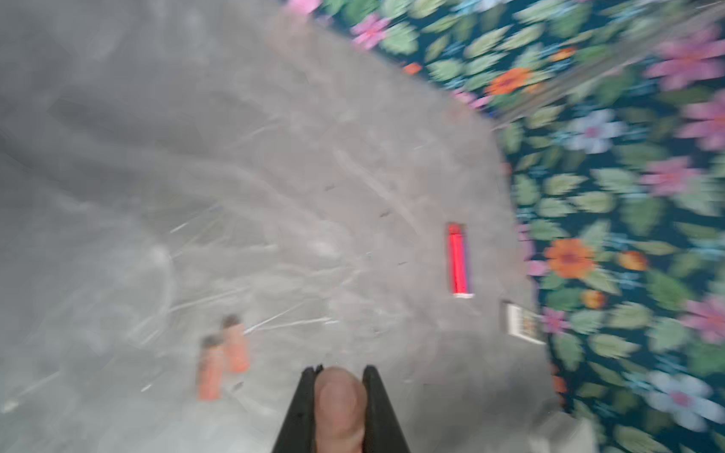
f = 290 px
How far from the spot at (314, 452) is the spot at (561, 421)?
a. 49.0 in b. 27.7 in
b
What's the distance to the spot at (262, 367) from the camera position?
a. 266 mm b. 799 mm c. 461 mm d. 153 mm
a
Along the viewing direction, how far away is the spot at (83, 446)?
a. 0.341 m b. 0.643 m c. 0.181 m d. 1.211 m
c
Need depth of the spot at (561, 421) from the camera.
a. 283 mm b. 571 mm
b
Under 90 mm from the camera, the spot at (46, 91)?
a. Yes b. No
b
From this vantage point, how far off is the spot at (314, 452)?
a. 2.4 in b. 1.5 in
a
